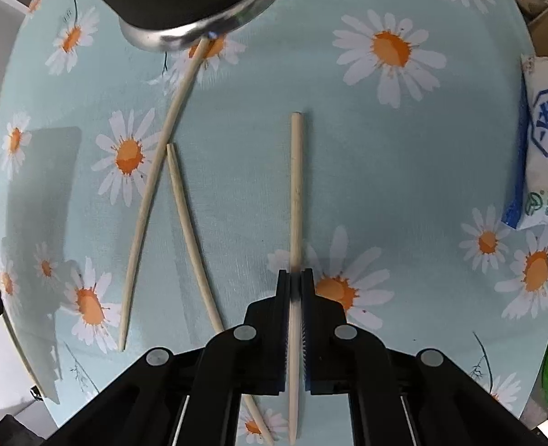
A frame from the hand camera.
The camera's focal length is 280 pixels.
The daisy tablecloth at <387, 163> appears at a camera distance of 12 cm.
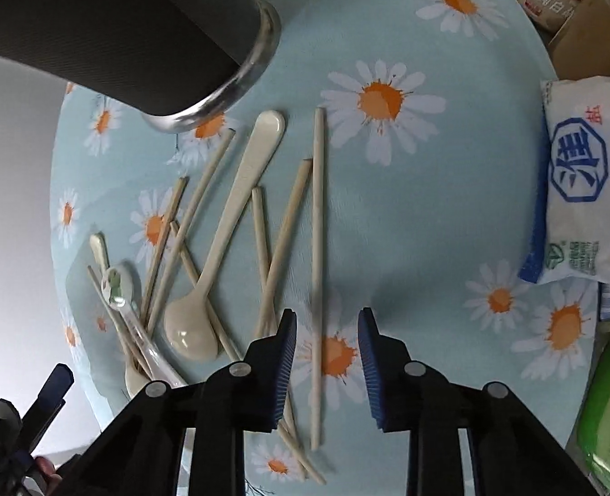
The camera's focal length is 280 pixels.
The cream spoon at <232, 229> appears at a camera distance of 15 cm.
